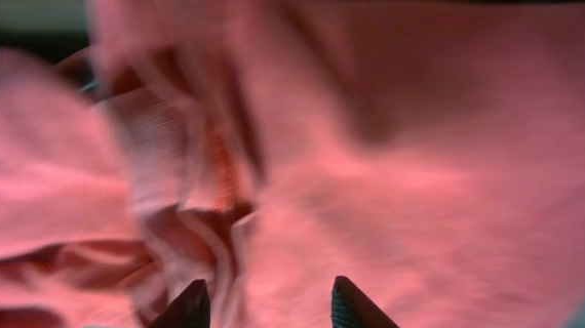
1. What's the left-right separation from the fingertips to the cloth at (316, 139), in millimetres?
right by 19 mm
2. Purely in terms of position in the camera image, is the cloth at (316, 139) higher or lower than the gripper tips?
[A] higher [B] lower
A
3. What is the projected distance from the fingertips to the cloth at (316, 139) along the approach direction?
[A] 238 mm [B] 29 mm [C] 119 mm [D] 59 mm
D
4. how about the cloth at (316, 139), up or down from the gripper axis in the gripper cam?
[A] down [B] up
B
